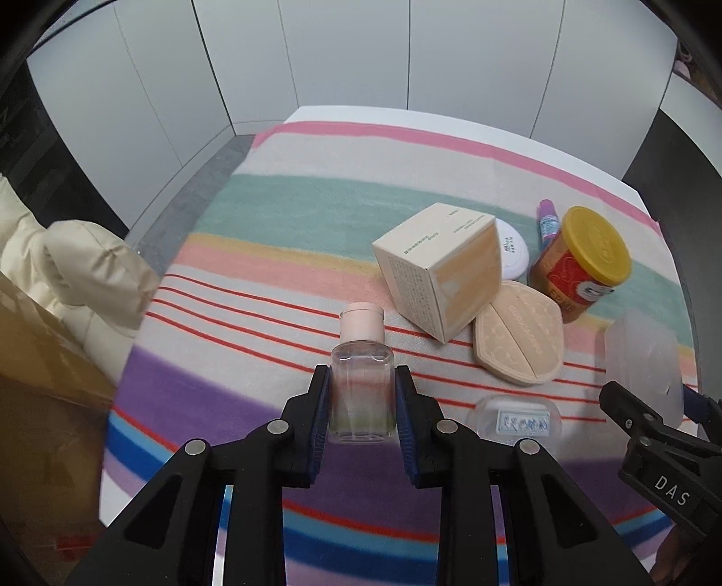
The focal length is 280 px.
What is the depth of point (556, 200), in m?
0.214
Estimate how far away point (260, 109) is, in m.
1.001
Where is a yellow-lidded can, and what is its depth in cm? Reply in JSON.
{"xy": [585, 261], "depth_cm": 11.3}
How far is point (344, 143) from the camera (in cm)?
25.9
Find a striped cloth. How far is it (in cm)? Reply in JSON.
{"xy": [239, 324], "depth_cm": 17.2}
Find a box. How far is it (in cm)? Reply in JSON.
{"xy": [440, 261], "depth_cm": 11.2}
